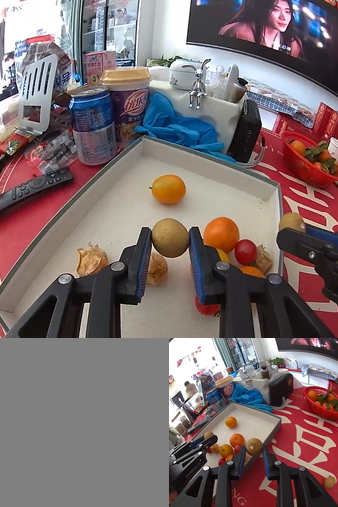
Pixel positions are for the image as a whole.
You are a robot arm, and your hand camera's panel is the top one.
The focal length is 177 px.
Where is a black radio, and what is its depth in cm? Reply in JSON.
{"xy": [248, 133], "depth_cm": 24.7}
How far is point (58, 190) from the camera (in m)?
0.207
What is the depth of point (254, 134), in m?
0.244
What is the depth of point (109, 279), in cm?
6.8
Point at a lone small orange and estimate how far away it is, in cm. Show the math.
Pixel: (168, 188)
Opposite edges: (157, 178), (180, 201)
Apparent size = √((180 - 157)² + (201 - 178)²) = 33 px
Actual size ≈ 3.5 cm
Depth = focal length · actual size / apparent size = 177 · 3.5 / 33 = 18.8 cm
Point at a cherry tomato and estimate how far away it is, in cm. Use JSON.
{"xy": [245, 251], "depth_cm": 13.4}
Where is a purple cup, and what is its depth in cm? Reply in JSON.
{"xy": [130, 104], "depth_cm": 23.5}
